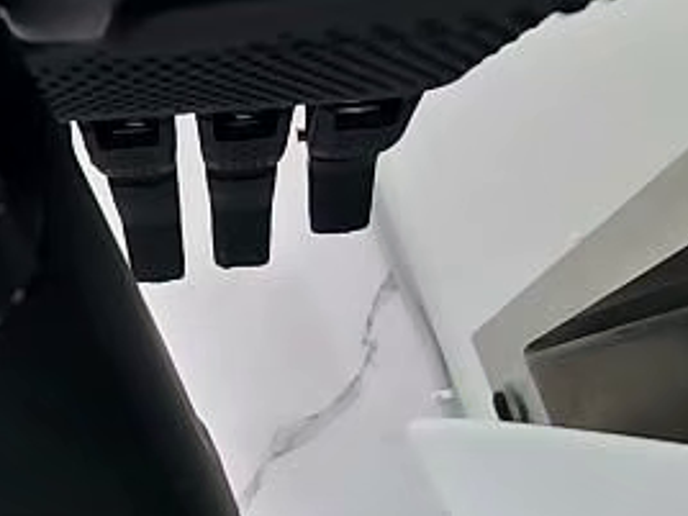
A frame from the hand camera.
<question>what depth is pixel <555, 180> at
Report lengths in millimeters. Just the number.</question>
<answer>391</answer>
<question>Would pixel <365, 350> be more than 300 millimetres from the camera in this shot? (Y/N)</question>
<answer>Y</answer>
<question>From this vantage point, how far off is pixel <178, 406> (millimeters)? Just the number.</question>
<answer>66</answer>
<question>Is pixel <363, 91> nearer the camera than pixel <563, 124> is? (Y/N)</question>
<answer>Y</answer>
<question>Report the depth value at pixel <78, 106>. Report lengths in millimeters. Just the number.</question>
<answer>70</answer>
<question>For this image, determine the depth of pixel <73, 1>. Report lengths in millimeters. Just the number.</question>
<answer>51</answer>
